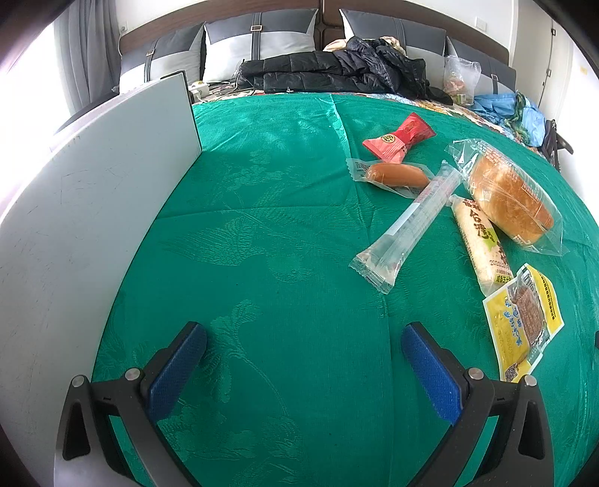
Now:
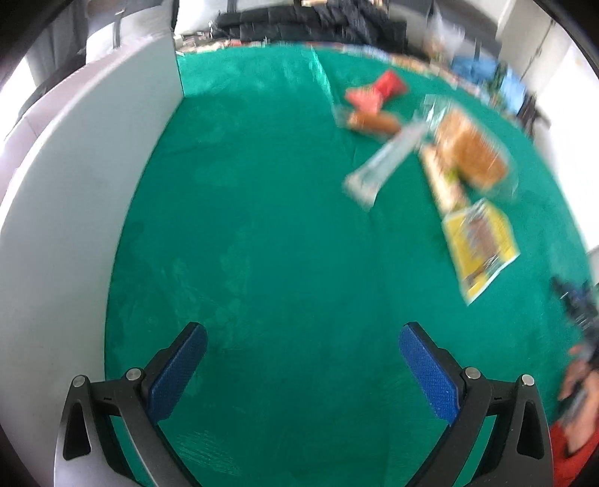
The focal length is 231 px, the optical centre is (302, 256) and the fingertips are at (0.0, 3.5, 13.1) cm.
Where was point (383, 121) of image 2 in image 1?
[407, 174]
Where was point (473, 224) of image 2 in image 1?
[517, 299]
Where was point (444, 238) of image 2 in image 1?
[484, 323]
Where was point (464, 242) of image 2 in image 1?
[507, 326]
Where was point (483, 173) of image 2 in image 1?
[526, 228]
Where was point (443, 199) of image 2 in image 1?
[482, 269]
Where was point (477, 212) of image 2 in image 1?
[521, 282]
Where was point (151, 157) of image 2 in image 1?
[158, 216]
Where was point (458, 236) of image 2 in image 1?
[501, 321]
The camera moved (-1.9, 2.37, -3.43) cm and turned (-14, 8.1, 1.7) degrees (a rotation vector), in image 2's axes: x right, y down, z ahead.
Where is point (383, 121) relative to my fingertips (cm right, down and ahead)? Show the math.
In image 1: (407, 174)
Lens distortion: too large to triangulate
Depth: about 19.4 cm
Right of the camera: about 8.2 cm
Down from the camera: about -13.7 cm
Offset = (right, down, depth) - fingertips = (8.2, -13.7, 19.4) - (0.0, 3.5, 13.1) = (8.2, -17.2, 6.3) cm
Between the fingers? no
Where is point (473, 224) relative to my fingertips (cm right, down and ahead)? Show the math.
In image 1: (517, 299)
Lens distortion: too large to triangulate
Depth: about 15.6 cm
Right of the camera: about 14.5 cm
Down from the camera: about -2.7 cm
Offset = (right, down, depth) - fingertips = (14.5, -2.7, 15.6) - (0.0, 3.5, 13.1) = (14.5, -6.2, 2.5) cm
Between the fingers? no
